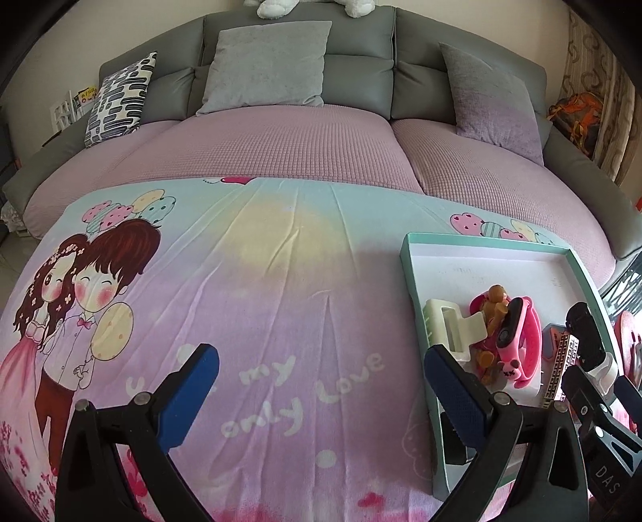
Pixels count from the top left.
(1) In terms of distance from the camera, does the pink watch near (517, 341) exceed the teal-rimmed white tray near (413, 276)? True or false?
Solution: false
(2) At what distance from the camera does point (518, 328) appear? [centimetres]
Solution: 13 centimetres
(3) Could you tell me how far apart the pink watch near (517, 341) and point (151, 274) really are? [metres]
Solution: 0.33 metres
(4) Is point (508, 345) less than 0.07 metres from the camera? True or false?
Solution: false
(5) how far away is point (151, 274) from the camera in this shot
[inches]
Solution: 9 inches
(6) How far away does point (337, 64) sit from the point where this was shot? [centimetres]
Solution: 61 centimetres
